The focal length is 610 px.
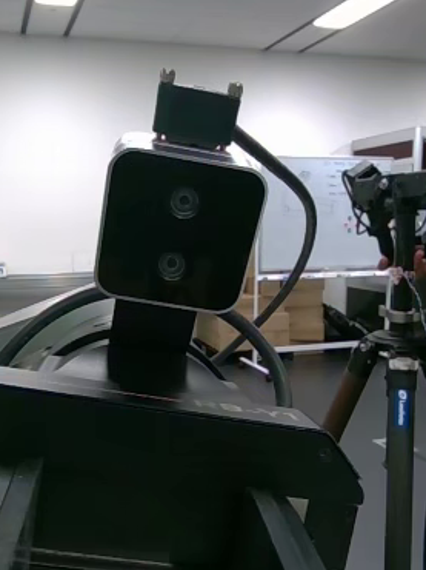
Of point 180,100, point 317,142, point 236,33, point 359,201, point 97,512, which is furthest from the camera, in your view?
point 317,142

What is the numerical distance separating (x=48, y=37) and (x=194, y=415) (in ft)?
17.009

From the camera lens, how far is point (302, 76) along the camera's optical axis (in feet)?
18.317

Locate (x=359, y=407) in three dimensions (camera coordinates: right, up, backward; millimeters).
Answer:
(963, -819, -4052)

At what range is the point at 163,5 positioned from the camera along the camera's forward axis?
4432 mm

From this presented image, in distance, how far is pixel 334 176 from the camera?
4.948 m

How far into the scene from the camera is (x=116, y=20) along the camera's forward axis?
465.1 centimetres

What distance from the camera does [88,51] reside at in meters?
4.894

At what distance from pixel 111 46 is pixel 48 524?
17.249 feet

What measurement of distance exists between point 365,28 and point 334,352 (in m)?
2.659

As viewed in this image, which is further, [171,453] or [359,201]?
[359,201]

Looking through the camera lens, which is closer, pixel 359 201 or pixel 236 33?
pixel 359 201

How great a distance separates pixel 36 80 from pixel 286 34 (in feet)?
6.782

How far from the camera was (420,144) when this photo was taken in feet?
16.252

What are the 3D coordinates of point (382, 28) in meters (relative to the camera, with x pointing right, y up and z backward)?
(1.351, 2.056, -5.203)

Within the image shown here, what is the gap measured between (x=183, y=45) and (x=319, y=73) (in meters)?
1.276

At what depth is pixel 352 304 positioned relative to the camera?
214.09 inches

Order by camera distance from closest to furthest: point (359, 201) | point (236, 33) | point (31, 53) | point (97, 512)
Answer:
point (97, 512) → point (359, 201) → point (31, 53) → point (236, 33)

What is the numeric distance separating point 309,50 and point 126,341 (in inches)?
229.75

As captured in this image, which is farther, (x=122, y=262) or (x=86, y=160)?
(x=86, y=160)

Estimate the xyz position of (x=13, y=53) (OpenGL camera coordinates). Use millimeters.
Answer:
(-1541, 1772, -4681)

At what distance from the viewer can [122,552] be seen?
0.151 metres

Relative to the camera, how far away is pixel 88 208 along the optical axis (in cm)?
485.1
